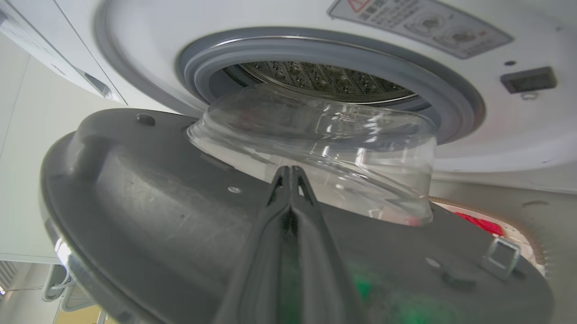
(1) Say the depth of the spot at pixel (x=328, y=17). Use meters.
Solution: Close to 0.126 meters.
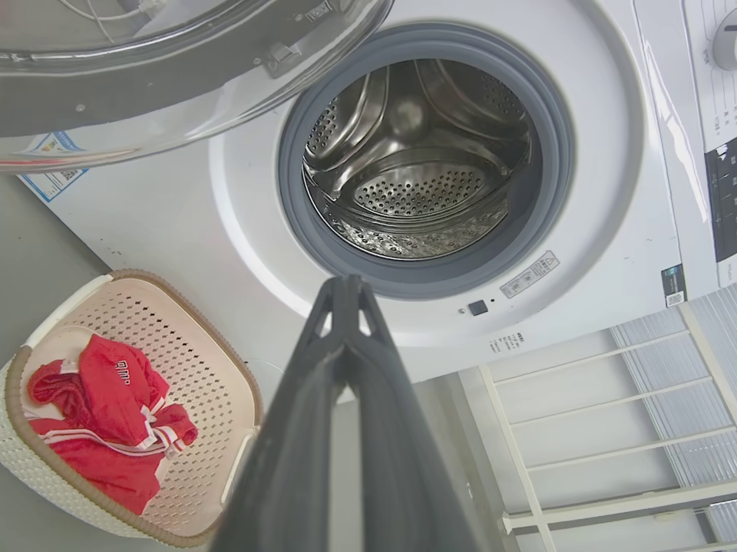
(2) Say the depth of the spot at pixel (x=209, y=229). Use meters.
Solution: Close to 0.496 meters.
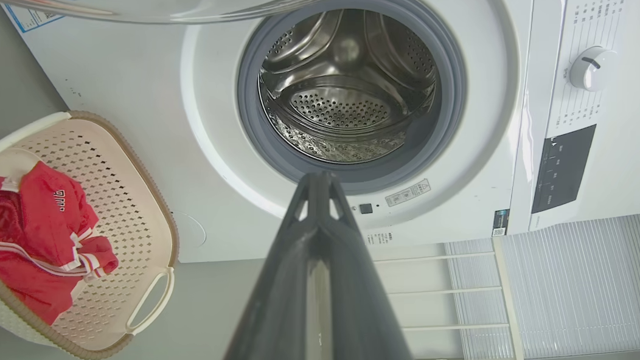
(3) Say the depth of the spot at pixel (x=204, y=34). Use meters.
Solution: Close to 0.416 meters.
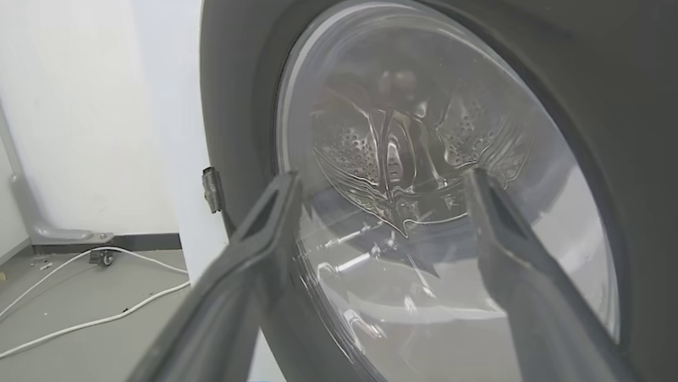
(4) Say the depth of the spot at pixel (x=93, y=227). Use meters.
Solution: Close to 1.245 meters.
